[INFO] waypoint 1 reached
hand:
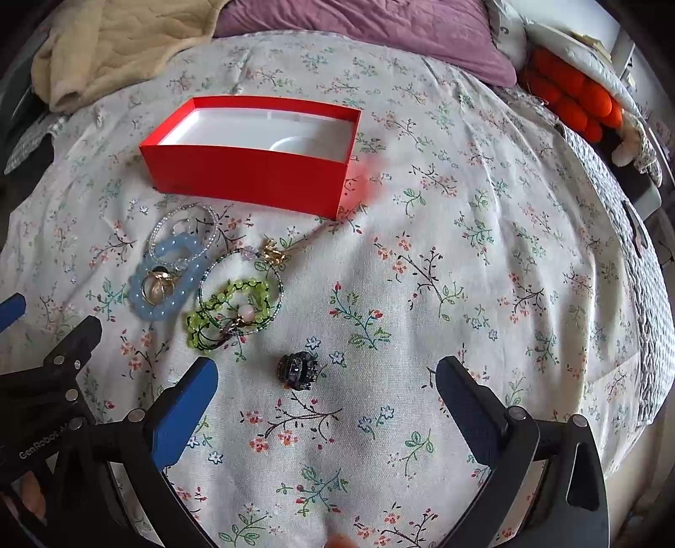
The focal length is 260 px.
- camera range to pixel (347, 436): 0.143 m
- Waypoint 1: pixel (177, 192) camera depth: 0.203 m
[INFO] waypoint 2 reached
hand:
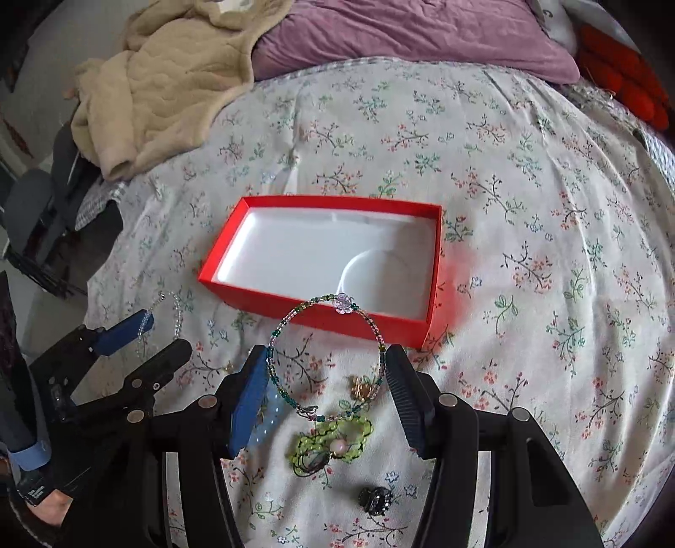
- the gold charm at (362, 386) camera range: 0.187 m
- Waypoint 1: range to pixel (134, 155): 0.214 m
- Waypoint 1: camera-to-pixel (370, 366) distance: 0.164 m
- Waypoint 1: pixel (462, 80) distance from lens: 0.346 m
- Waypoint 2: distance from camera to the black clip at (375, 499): 0.136 m
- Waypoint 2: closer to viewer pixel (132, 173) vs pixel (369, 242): pixel (369, 242)
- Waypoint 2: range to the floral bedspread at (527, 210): 0.206 m
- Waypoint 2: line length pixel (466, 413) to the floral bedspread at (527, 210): 0.246 m
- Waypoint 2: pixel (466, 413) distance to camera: 0.065 m
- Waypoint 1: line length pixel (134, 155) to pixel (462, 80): 0.573 m
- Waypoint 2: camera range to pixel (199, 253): 0.286 m
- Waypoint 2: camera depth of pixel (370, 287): 0.186 m
